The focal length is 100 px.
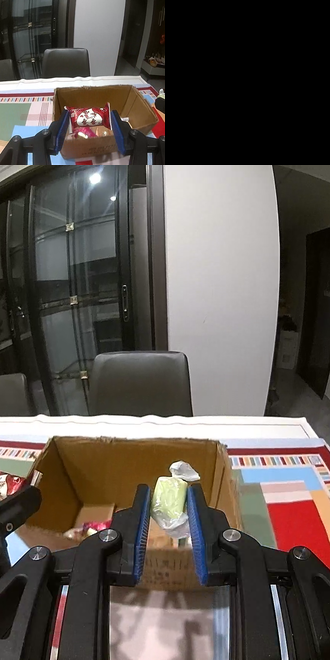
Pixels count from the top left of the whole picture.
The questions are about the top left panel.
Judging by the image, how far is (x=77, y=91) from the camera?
0.279m

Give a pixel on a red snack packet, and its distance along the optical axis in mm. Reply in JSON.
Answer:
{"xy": [90, 118], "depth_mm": 106}

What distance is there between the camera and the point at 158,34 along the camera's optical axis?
70.06 inches

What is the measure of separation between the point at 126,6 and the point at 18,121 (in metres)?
3.805

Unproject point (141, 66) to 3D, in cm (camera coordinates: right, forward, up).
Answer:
(145.3, 227.6, 40.6)

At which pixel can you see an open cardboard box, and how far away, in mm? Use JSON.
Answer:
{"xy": [140, 104], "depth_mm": 258}

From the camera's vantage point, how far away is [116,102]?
0.324m

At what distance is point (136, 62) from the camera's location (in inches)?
99.50

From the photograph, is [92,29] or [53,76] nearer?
[53,76]

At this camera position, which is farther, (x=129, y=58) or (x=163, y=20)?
(x=129, y=58)

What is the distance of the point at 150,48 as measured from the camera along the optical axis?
201.2 centimetres

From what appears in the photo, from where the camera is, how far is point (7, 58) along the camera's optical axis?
131.9 centimetres

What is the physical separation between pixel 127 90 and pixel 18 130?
403mm

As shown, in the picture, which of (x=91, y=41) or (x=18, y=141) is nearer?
(x=18, y=141)

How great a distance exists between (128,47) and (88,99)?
3248mm

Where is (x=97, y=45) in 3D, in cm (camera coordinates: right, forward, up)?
(18.0, 122.5, 45.7)

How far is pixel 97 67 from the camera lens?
138.9 cm

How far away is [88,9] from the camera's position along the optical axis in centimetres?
96.8

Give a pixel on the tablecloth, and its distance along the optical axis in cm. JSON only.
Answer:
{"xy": [6, 119], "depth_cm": 32.5}

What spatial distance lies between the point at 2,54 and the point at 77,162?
1759 mm
